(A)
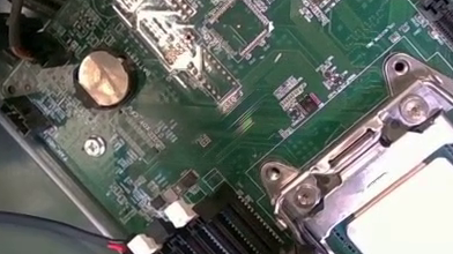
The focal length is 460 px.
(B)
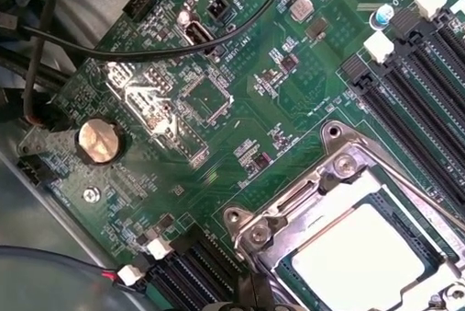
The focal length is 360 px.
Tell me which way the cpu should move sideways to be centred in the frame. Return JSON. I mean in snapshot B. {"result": "left"}
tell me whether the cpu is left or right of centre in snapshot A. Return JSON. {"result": "right"}
